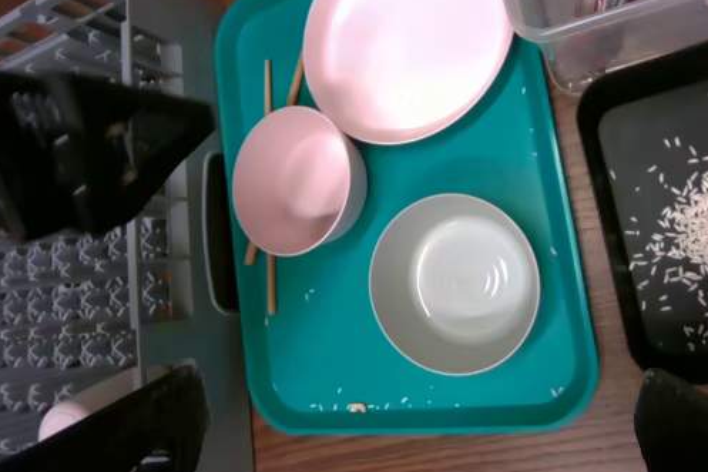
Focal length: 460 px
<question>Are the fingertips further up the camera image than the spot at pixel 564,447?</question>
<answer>Yes.</answer>
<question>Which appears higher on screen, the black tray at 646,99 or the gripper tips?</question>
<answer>The black tray at 646,99.</answer>
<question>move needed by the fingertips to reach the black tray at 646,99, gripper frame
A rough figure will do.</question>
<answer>Right: 15 centimeters, then up: 2 centimeters, then forward: 24 centimeters.</answer>
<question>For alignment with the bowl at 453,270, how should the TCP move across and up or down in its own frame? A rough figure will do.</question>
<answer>Right: 2 centimeters, then down: 11 centimeters.</answer>
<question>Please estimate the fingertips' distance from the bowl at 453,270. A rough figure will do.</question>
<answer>26 centimeters.</answer>
